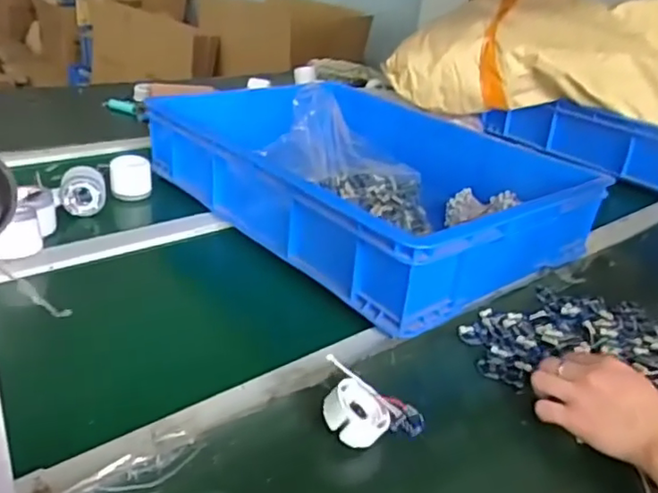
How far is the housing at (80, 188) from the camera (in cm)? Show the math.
Edge pixels: (82, 165), (82, 217)
Physical span ~ 7.4 cm
Span in pixels = 217 - 165 = 52 px
Focal length ~ 600 px
Distance from the camera = focal length * physical span / span in pixels = 600 * 7.4 / 52 = 85.4 cm
